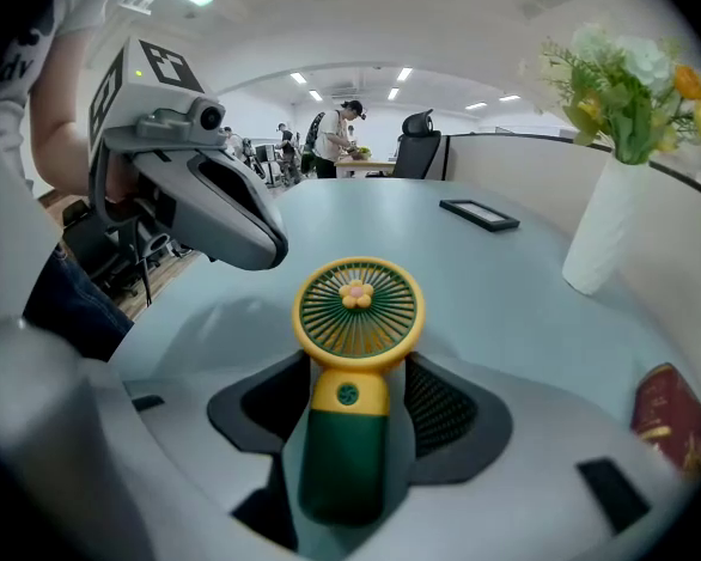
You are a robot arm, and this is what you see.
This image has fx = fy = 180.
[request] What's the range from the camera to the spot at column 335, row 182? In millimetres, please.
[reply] about 639 millimetres
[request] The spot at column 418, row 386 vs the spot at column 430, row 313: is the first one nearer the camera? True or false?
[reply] true
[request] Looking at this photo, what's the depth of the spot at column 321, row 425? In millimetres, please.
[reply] about 67 millimetres
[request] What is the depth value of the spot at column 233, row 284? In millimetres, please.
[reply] about 192 millimetres
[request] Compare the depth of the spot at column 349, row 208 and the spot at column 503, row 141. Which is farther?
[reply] the spot at column 503, row 141
